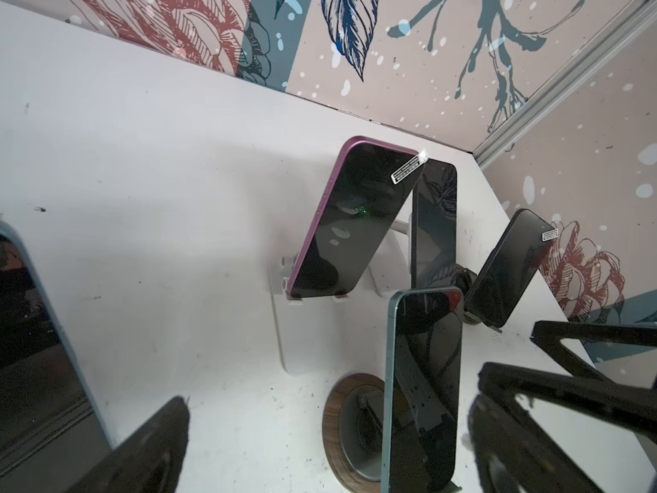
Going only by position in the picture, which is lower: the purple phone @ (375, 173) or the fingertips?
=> the fingertips
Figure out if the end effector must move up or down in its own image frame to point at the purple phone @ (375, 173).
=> up
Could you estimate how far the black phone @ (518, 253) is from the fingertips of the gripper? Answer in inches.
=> about 15 inches
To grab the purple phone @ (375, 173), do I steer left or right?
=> right
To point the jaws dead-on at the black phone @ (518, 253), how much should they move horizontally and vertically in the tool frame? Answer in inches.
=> right 10 inches, down 4 inches
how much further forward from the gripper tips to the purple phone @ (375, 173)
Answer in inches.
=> about 6 inches
